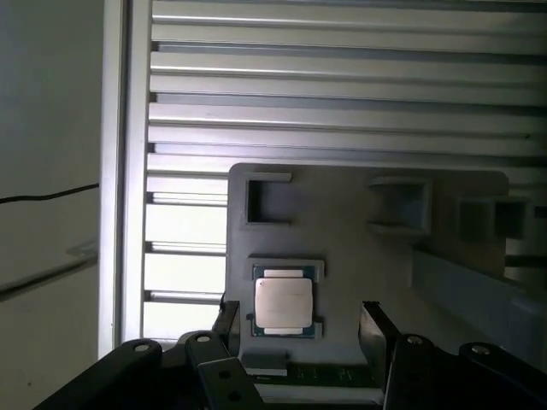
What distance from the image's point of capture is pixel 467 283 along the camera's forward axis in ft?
0.59

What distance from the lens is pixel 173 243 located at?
272 millimetres

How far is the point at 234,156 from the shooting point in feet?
0.88

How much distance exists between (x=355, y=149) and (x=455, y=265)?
0.373 ft

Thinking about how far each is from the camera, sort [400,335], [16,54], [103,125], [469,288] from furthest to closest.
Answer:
[16,54] → [103,125] → [469,288] → [400,335]

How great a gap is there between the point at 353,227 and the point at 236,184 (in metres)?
0.10

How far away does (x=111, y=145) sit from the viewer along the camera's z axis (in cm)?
26.7

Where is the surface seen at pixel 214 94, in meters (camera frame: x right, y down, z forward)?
(-0.047, -0.091, 0.266)

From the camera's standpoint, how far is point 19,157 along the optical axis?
3.607 feet

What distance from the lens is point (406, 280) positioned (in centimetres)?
26.2

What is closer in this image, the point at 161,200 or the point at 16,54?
the point at 161,200

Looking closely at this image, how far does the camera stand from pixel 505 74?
26.1 centimetres

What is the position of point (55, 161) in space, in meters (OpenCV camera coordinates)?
(-0.720, -0.158, 1.098)

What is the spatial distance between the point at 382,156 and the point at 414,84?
0.06m

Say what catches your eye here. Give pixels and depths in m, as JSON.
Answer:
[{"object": "cpu", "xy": [284, 303], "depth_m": 0.249}]

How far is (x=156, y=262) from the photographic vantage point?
271mm

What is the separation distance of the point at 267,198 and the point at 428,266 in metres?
0.12

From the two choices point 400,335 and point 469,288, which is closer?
point 400,335
